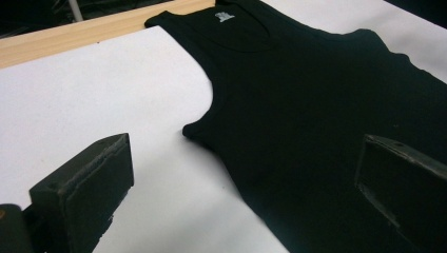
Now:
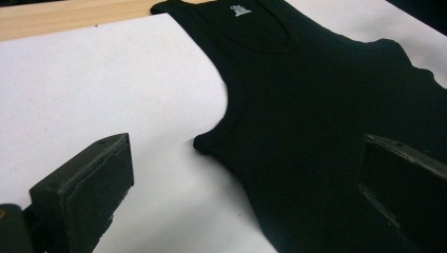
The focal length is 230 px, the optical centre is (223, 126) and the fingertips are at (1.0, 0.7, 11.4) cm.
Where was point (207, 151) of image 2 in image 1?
[194, 136]
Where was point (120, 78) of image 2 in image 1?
[120, 84]
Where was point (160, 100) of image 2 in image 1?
[154, 100]
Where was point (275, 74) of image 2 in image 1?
[256, 69]
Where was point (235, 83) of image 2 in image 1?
[219, 80]
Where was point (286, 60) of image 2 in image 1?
[266, 57]
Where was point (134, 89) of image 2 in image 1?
[132, 92]
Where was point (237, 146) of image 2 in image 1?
[220, 131]
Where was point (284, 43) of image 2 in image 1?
[264, 42]
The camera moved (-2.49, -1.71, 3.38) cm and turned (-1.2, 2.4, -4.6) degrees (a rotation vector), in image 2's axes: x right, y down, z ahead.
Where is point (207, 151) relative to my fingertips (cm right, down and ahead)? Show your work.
Match in image 1: (194, 136)
Lens distortion: small
Without the rotation = (194, 136) rotated by (1.2, -2.4, 4.6) degrees = (184, 128)
Parallax in x = 184 − 207 = -23 px
Pixels from centre = 184 − 223 = -39 px
Depth = (focal length × move right − pixels from centre × move ahead) / parallax = (230 × (-2.49) − (-39) × 3.38) / (-23) = (-572.7 − (-131.82)) / (-23) = -440.88 / (-23) = 19.2 cm
Right of the camera = (x − centre x) × depth / focal length = (207 − 223) × 19.2 / 230 = -1.3 cm
Down from the camera = (y − centre y) × depth / focal length = (151 − 126) × 19.2 / 230 = 2.1 cm
From the fingertips = (right, down, depth) − fingertips = (-1.3, 2.1, 19.2) − (1.0, 0.7, 11.4) = (-2.3, 1.4, 7.8) cm
Between the fingers? no
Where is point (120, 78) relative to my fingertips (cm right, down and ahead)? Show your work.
Match in image 1: (120, 84)
Lens distortion: small
Without the rotation = (120, 84) rotated by (1.2, -2.4, 4.6) degrees = (112, 69)
Parallax in y = 69 − 78 = -9 px, too small to triangulate
Depth by eye ≈ 21.9 cm
Right of the camera = (x − centre x) × depth / focal length = (120 − 223) × 21.9 / 230 = -9.8 cm
Down from the camera = (y − centre y) × depth / focal length = (78 − 126) × 21.9 / 230 = -4.6 cm
From the fingertips = (right, down, depth) − fingertips = (-9.8, -4.6, 21.9) − (1.0, 0.7, 11.4) = (-10.8, -5.3, 10.5) cm
Between the fingers? no
